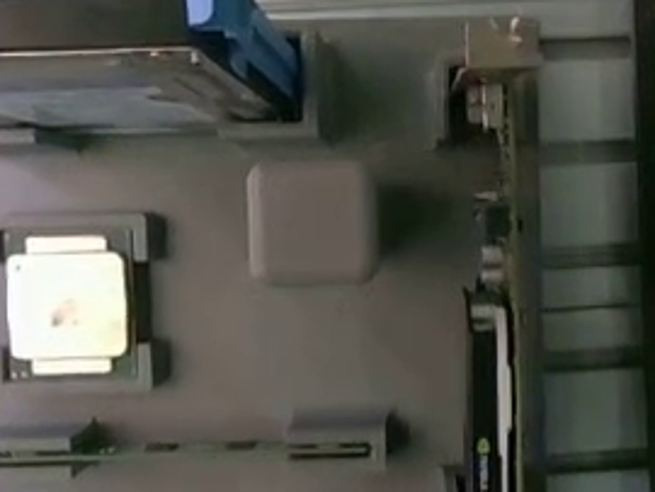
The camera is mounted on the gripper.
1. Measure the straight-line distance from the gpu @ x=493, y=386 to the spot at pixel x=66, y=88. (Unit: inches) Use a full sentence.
The direct distance between the gpu @ x=493, y=386 and the spot at pixel x=66, y=88 works out to 5.7in.
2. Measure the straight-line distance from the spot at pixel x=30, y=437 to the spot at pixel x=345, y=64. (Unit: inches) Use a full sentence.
The direct distance between the spot at pixel x=30, y=437 and the spot at pixel x=345, y=64 works out to 6.9in.
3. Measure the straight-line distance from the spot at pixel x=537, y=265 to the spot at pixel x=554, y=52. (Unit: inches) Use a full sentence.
The direct distance between the spot at pixel x=537, y=265 and the spot at pixel x=554, y=52 works out to 3.2in.
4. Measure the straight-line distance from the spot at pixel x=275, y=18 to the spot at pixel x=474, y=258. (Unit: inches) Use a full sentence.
The direct distance between the spot at pixel x=275, y=18 and the spot at pixel x=474, y=258 works out to 4.6in.
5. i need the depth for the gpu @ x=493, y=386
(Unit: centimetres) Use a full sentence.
Seen from the camera, the gpu @ x=493, y=386 lies at a depth of 28.1cm.
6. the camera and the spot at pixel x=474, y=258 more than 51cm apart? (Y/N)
N
